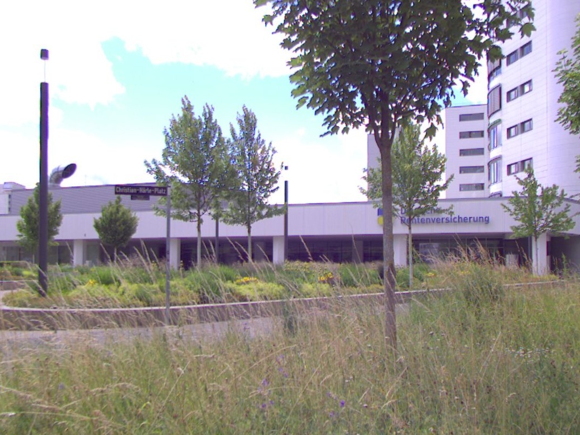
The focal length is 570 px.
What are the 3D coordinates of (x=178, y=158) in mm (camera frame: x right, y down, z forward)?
(-3786, -1904, 19560)

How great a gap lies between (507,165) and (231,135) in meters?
37.4

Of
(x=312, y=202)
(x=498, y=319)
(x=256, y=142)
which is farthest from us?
(x=312, y=202)

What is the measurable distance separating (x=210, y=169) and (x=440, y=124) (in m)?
14.5

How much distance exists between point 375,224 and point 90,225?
84.1ft

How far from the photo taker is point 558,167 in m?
46.5

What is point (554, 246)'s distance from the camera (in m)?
46.5

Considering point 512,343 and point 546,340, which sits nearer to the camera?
point 546,340

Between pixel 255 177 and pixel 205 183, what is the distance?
3.69 meters

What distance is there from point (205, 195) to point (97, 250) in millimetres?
38898

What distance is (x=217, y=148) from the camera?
20.0 metres

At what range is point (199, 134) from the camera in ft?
66.3

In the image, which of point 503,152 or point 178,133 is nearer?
point 178,133

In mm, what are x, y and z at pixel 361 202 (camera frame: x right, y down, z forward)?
(5465, -1057, 44021)

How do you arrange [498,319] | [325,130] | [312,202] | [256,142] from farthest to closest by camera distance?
[312,202] → [256,142] → [498,319] → [325,130]

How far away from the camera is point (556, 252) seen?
4638cm

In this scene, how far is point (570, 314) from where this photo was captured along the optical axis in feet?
24.1

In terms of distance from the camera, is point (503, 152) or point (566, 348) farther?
point (503, 152)

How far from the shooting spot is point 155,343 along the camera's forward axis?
6959mm

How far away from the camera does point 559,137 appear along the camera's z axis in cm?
4665

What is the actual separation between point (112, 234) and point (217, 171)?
81.4 ft

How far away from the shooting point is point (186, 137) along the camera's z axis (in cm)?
1933

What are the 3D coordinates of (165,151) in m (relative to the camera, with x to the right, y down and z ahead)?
(-4.66, -2.35, 21.55)
